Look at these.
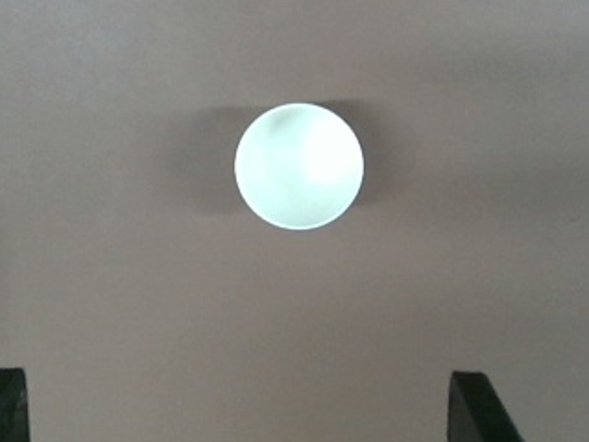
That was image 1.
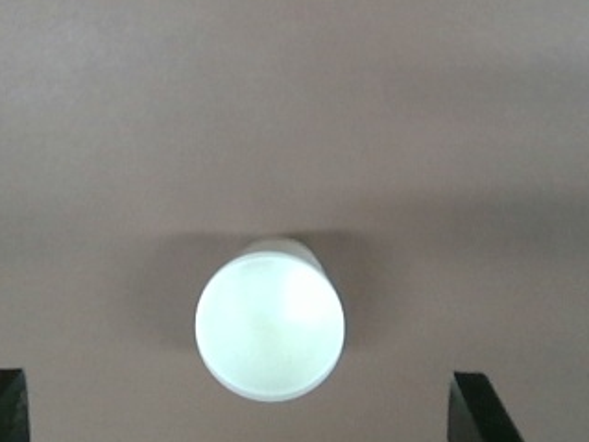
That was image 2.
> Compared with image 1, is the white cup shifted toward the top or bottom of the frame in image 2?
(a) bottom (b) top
(a) bottom
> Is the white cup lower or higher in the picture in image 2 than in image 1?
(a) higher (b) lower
(b) lower
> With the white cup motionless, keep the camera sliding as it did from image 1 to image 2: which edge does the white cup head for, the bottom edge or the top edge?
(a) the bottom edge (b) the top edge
(a) the bottom edge
